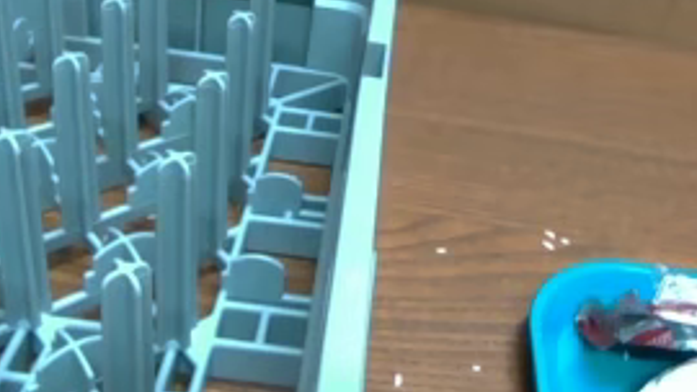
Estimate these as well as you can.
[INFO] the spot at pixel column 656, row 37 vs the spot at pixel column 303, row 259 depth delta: 248 millimeters
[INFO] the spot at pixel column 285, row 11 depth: 456 millimeters
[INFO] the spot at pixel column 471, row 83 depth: 524 millimeters
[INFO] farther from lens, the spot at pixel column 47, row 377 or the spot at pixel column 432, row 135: the spot at pixel column 432, row 135
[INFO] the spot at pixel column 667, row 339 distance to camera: 321 millimeters
